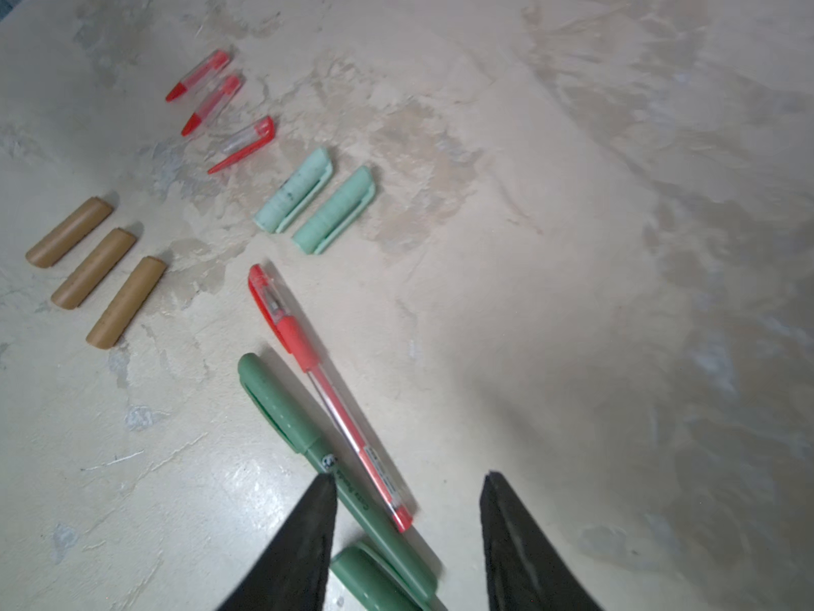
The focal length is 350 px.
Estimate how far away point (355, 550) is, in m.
0.156
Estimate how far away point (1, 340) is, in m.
0.225
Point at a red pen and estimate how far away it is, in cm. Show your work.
Pixel: (287, 329)
Edges: (250, 269), (408, 527)
Size in the image = sqrt((408 - 250)^2 + (527 - 269)^2) = 303 px
Real size: about 14.8 cm
Distance = focal length * real size / size in the image = 350 * 14.8 / 303 = 17.1 cm
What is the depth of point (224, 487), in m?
0.180
